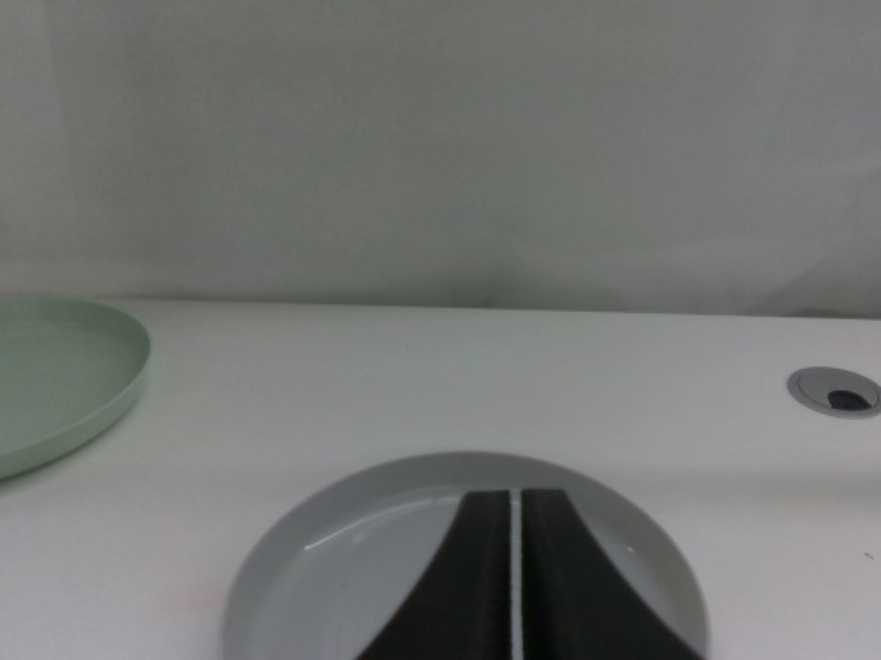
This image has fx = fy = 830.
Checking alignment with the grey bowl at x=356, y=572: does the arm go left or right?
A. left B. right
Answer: A
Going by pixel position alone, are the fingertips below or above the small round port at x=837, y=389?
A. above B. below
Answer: B
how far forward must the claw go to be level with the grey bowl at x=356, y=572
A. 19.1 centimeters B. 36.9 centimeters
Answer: A
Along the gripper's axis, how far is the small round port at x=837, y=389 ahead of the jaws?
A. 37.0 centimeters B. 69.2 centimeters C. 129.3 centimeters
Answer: A
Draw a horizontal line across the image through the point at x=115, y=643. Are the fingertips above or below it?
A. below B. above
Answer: B
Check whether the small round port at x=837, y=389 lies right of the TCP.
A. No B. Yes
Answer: B
